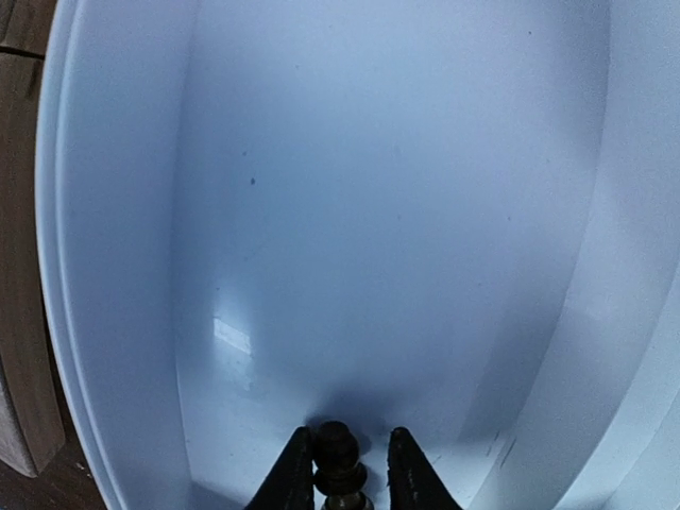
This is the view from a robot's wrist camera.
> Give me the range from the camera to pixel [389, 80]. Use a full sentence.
From where the picture was taken, pixel [389, 80] is about 6.9 centimetres away.
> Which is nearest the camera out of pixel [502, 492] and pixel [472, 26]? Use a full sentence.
Of pixel [502, 492] and pixel [472, 26], the one in front from the camera's view is pixel [472, 26].
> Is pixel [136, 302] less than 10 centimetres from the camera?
Yes
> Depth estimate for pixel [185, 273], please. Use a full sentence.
The estimated depth of pixel [185, 273] from the camera is 8.0 centimetres.
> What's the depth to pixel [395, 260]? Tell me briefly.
The z-distance from the camera to pixel [395, 260] is 7.9 centimetres.
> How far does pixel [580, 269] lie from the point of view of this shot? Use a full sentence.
The distance between the camera and pixel [580, 269] comes out to 7.7 centimetres.
